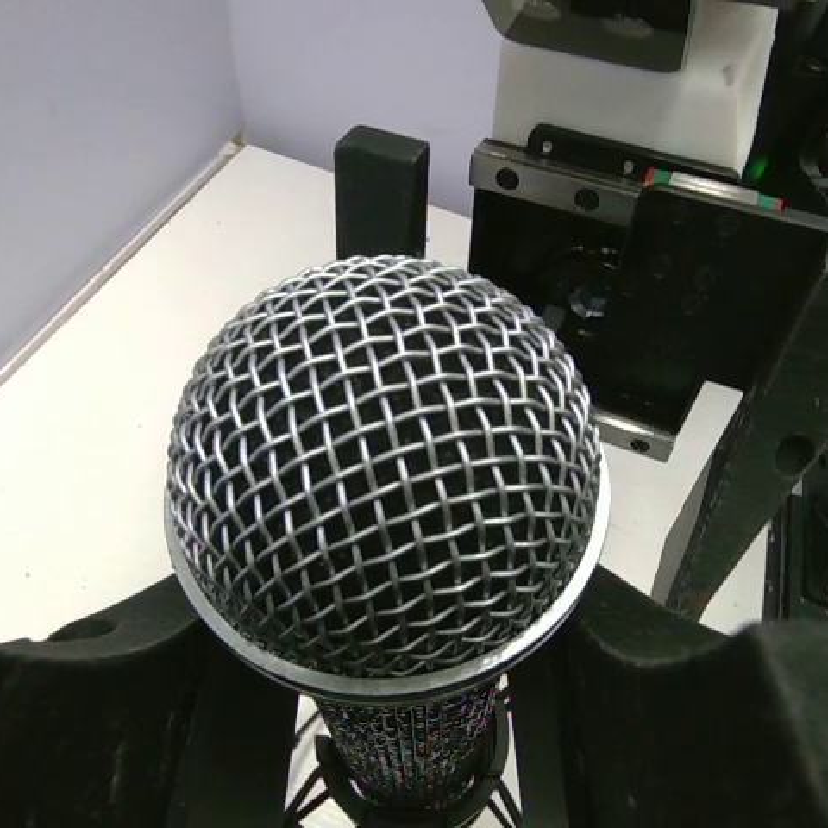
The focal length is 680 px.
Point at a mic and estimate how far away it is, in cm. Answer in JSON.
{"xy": [380, 466], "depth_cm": 6.6}
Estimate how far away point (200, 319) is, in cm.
68.8
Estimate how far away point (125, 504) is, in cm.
55.8
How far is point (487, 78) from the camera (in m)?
0.744
